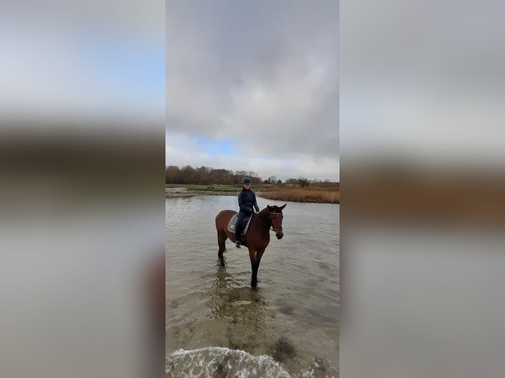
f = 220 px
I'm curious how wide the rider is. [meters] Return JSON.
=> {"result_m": 0.43}
